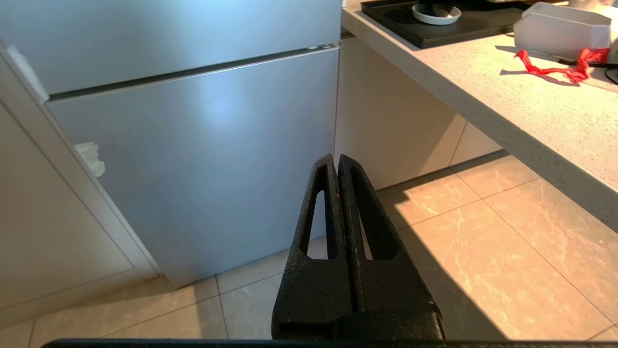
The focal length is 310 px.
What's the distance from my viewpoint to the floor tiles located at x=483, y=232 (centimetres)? 131.4 centimetres
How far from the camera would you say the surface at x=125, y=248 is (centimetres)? 102.5 centimetres
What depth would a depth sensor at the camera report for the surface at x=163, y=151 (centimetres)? 75.0 centimetres
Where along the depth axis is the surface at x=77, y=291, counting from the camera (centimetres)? 107.8 centimetres
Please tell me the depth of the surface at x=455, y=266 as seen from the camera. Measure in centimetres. 120.9 centimetres
